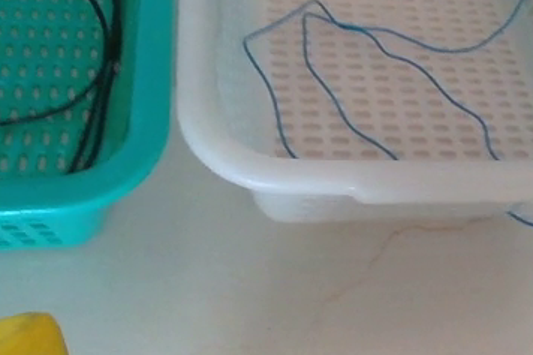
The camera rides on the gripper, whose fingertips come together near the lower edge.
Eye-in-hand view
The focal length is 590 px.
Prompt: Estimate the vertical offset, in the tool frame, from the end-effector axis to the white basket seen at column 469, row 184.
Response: 1.6 inches down.

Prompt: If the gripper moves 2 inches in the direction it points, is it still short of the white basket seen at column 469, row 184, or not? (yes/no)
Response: Yes.

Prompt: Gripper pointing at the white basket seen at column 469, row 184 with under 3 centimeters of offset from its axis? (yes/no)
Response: No.

